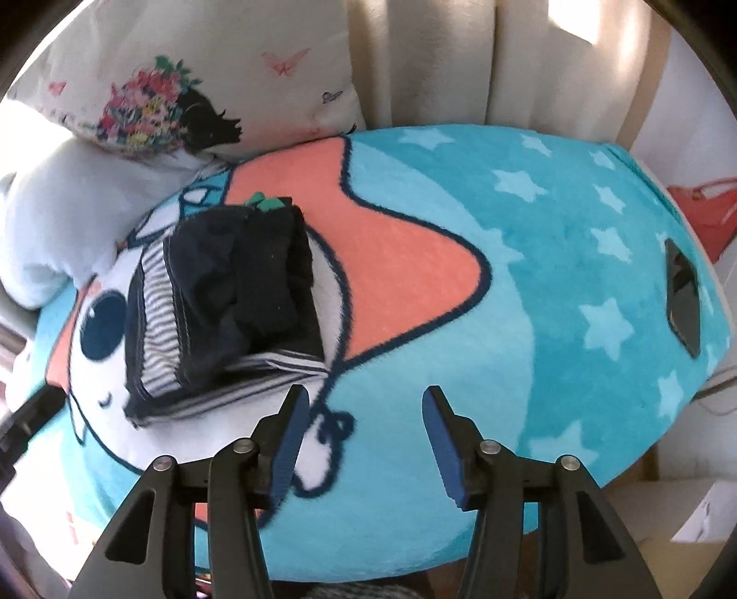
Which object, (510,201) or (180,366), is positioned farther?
(510,201)

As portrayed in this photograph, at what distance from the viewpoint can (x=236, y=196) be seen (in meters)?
0.251

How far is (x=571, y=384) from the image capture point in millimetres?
155

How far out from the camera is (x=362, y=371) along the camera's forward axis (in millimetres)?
173

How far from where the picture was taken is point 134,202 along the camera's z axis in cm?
23.2

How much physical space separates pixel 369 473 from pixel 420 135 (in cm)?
32.8

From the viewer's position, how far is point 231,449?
69 mm

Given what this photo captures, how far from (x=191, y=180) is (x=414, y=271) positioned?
0.292m

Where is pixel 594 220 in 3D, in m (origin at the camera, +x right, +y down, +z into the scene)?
(0.247, -0.103, 0.216)

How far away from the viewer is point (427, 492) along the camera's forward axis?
14.1 cm

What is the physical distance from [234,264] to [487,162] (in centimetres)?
26.4

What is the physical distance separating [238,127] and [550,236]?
1.028 ft

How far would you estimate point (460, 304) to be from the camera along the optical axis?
18.8 centimetres

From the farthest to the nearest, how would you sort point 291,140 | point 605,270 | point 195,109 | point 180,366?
point 291,140 → point 605,270 → point 195,109 → point 180,366

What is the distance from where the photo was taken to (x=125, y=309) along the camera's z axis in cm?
21.5

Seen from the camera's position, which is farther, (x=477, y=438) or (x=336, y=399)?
(x=336, y=399)

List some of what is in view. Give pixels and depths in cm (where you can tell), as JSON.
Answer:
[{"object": "dark phone-like slab", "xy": [684, 300]}, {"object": "pants", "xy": [221, 295], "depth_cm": 15.6}]

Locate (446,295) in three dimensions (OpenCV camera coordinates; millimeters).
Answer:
(57, -15, 193)
